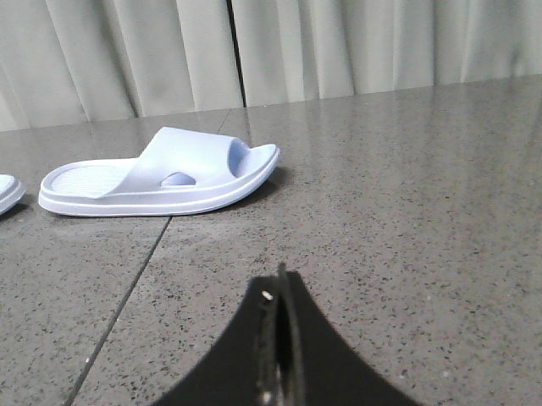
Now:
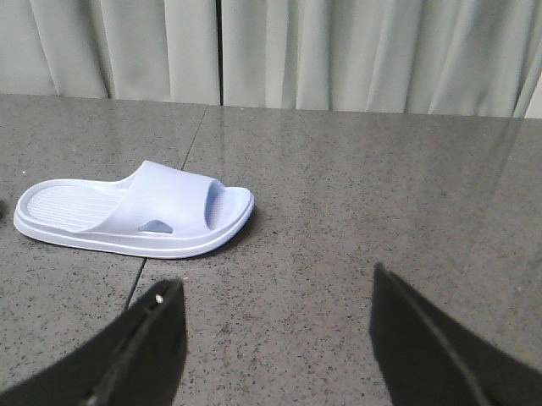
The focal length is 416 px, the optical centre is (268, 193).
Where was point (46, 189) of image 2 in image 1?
[69, 171]
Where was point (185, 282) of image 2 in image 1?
[214, 229]
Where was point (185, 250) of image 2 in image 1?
[211, 201]
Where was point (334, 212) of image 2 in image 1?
[370, 161]
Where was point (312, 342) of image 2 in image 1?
[359, 259]
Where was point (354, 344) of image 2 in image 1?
[410, 256]
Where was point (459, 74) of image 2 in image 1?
[486, 35]
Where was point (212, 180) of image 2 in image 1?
[234, 139]
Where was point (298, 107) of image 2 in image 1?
[322, 97]
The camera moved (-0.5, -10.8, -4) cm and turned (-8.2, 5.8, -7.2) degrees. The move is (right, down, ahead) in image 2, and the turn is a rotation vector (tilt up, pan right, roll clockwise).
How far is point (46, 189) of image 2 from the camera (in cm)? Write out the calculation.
Match in image 1: (69, 171)
Lens distortion: small
Corrected for the turn = (69, 171) rotated by (8.2, -5.8, 7.2) degrees = (18, 78)
Shift in y = 78 - 189 = -111 px
Pixels from centre = 78 - 193 = -115 px
Depth = (focal length × move down - pixels from centre × move ahead) / shift = (416 × (-10.8) - (-115) × (-4)) / (-111) = (-4492.8 - 460) / (-111) = -4952.8 / (-111) = 44.6 cm
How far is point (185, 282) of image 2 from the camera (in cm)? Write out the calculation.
Match in image 1: (214, 229)
Lens distortion: small
Corrected for the turn = (214, 229) rotated by (8.2, -5.8, 7.2) degrees = (170, 160)
Shift in y = 160 - 282 = -122 px
Pixels from centre = 160 - 193 = -33 px
Depth = (focal length × move down - pixels from centre × move ahead) / shift = (416 × (-10.8) - (-33) × (-4)) / (-122) = (-4492.8 - 132) / (-122) = -4624.8 / (-122) = 37.9 cm
